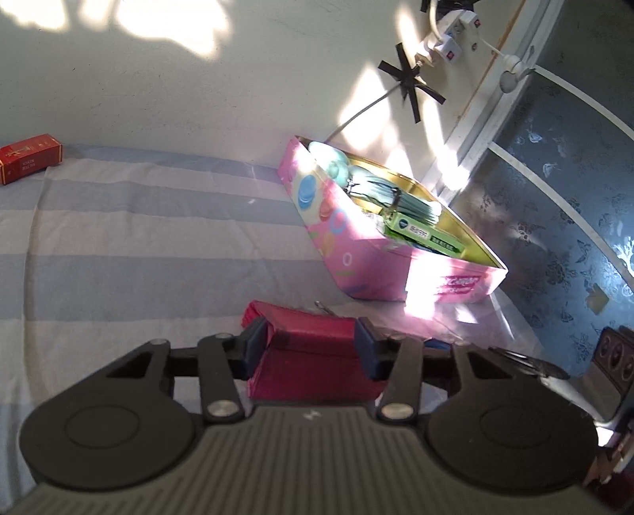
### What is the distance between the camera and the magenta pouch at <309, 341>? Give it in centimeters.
about 14.0 centimeters

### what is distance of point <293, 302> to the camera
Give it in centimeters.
about 24.9 centimeters

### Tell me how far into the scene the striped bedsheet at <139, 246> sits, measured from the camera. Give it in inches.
about 8.5 inches

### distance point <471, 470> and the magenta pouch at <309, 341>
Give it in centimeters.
about 10.6 centimeters

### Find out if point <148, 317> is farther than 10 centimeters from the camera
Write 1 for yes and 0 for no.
1

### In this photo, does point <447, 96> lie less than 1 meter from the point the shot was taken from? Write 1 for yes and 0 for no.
1

